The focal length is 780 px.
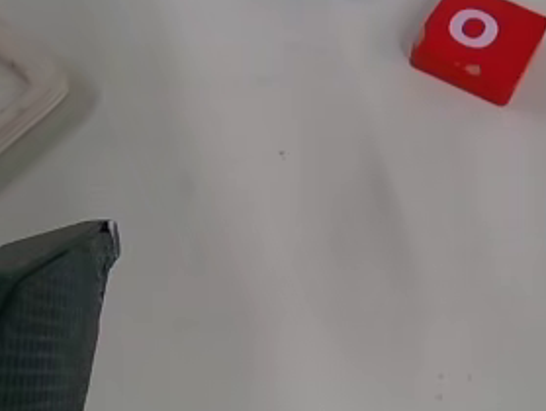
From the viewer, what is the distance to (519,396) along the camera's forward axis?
0.175 meters

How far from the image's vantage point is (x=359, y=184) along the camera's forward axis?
20.3 cm

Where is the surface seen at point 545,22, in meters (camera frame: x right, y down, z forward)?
(0.079, -0.054, 0.218)

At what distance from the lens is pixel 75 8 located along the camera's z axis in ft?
0.777

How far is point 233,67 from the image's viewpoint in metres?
0.223

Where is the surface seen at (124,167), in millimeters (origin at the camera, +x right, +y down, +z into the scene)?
(-39, -10, 208)

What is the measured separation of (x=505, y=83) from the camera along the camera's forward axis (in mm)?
208

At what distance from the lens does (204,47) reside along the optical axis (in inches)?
8.95

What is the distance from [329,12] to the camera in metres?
0.232

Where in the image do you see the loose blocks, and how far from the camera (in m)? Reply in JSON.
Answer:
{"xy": [480, 40], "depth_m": 0.214}

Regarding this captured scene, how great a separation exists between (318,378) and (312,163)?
0.189ft

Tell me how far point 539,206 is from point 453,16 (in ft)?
0.200

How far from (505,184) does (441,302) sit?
39 mm

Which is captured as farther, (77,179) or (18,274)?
(77,179)

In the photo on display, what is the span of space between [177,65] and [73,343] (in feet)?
0.473

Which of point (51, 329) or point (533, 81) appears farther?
point (533, 81)

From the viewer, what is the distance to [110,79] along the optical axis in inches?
8.78
